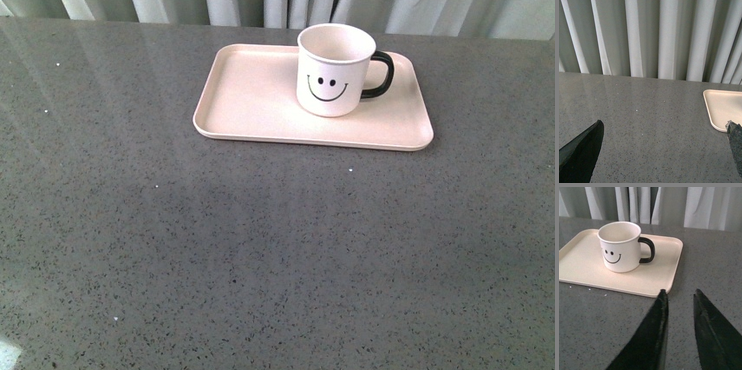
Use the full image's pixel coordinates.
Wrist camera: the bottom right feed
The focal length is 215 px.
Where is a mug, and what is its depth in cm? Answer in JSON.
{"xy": [620, 246], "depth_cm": 43.9}
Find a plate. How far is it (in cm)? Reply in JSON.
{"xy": [572, 267], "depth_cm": 50.9}
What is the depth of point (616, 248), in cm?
44.0
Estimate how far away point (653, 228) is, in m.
0.68
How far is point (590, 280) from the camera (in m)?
0.47
